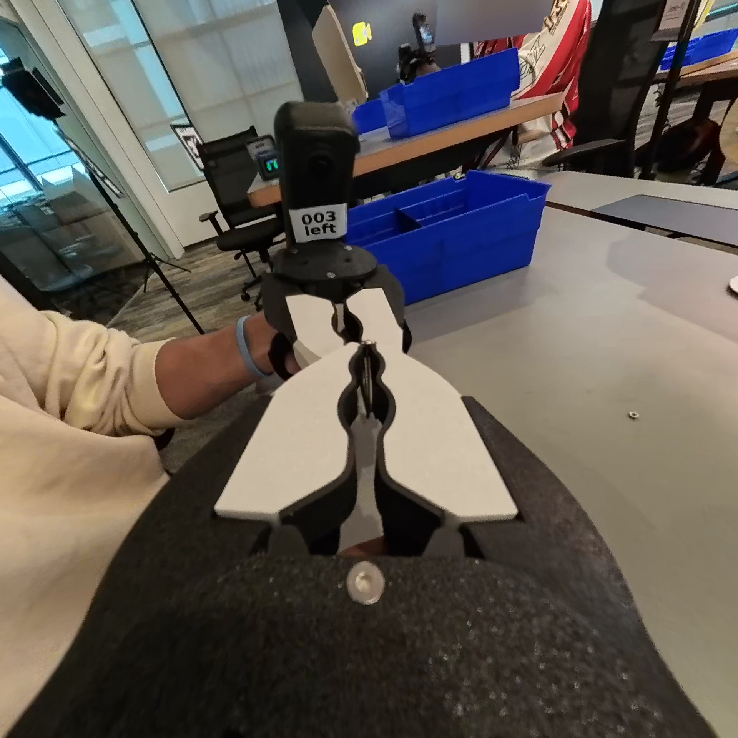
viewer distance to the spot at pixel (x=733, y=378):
24.2 cm
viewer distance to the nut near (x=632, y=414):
23.9 cm
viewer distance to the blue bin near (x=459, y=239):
39.3 cm
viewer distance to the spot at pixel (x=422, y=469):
7.3 cm
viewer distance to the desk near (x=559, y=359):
30.1 cm
